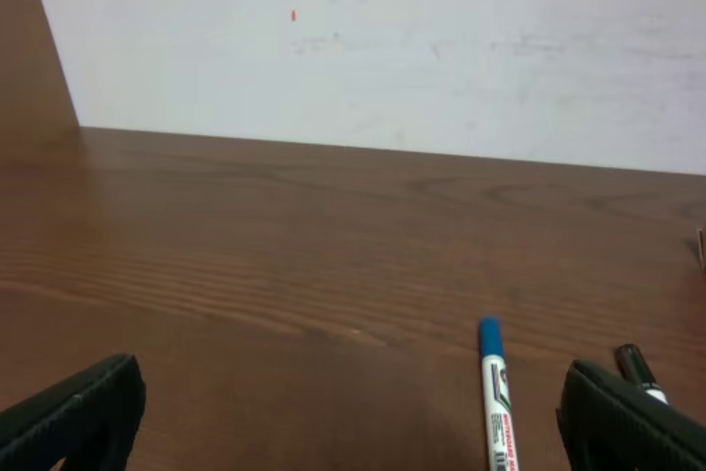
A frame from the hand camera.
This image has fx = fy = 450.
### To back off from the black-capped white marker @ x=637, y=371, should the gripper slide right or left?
left

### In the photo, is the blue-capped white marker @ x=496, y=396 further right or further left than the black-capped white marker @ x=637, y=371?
left

